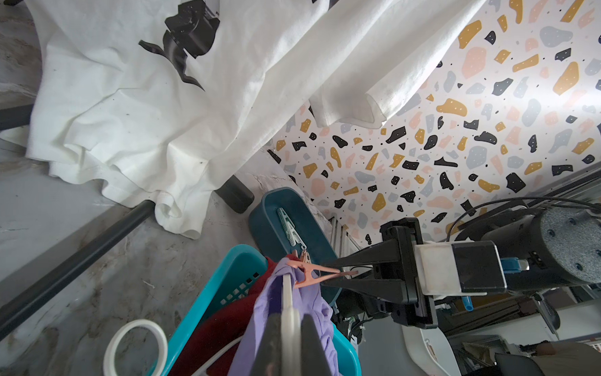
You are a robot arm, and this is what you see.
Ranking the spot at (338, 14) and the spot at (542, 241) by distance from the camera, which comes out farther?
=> The spot at (338, 14) is more distant.
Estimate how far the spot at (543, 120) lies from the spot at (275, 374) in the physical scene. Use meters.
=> They're about 0.850 metres apart.
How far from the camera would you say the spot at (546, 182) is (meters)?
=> Roughly 0.656 metres from the viewpoint.
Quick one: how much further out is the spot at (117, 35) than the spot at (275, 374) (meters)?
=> Estimated 0.195 metres.
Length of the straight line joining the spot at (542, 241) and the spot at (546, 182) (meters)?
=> The distance is about 0.678 metres.
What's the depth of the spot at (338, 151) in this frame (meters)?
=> Estimated at 0.726 metres.
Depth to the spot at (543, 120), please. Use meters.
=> It's about 0.603 metres away.
